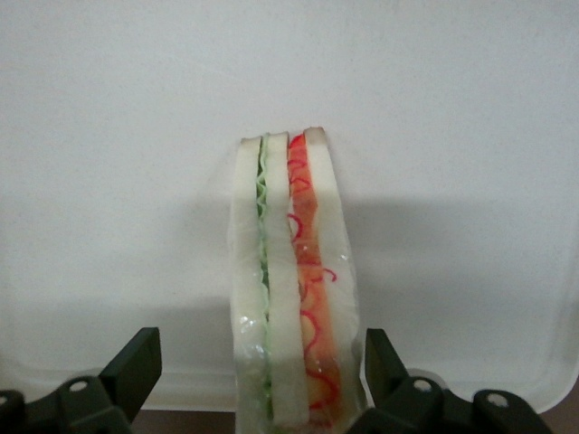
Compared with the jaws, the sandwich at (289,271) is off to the right.
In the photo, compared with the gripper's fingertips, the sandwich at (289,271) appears higher.
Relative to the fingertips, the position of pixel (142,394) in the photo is lower.
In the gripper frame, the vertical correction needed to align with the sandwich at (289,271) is 3.5 cm up.
